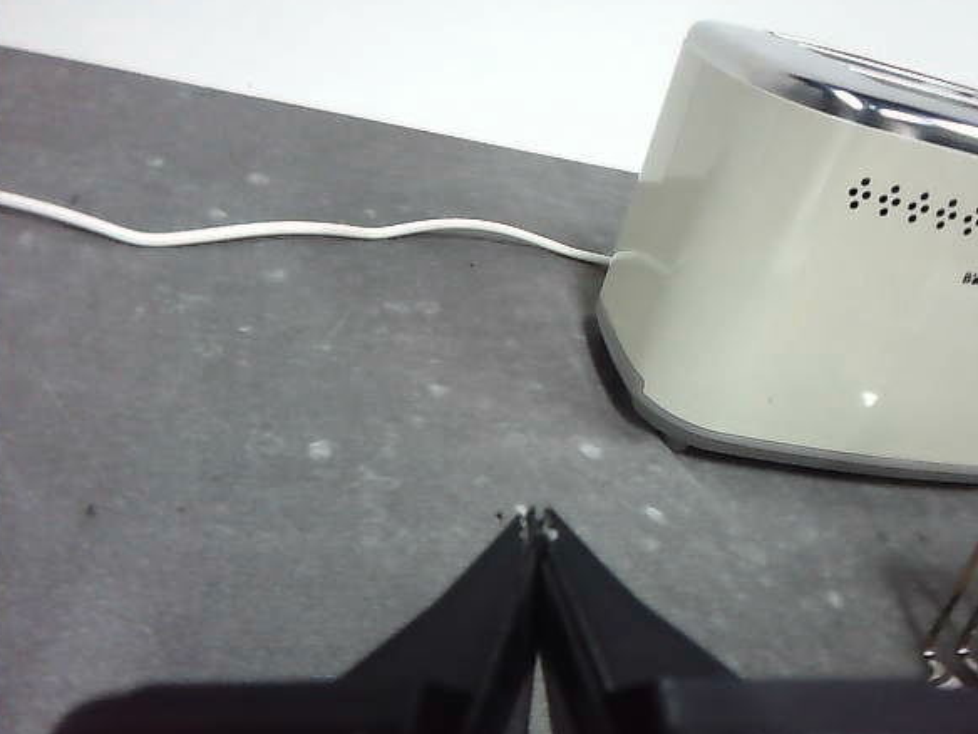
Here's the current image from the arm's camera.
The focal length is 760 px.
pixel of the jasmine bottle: not in view
can see the toaster: yes
